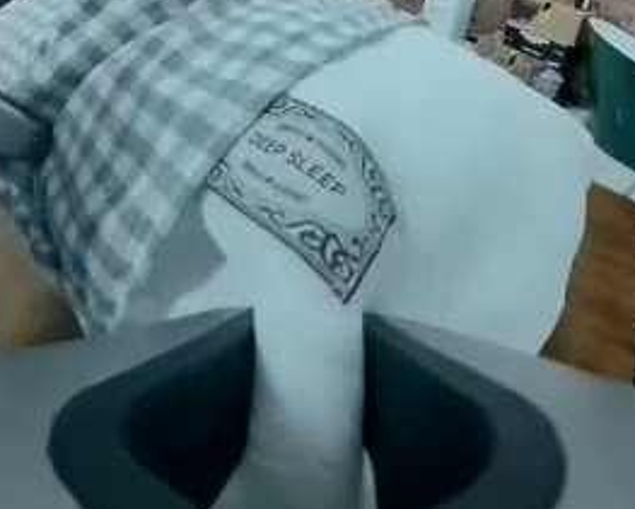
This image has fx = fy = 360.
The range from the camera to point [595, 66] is 169 cm.
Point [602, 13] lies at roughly 178 cm from the camera.
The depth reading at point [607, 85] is 165 cm.
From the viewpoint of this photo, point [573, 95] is 223 cm away.
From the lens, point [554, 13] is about 178 cm away.
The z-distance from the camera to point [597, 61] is 164 cm.
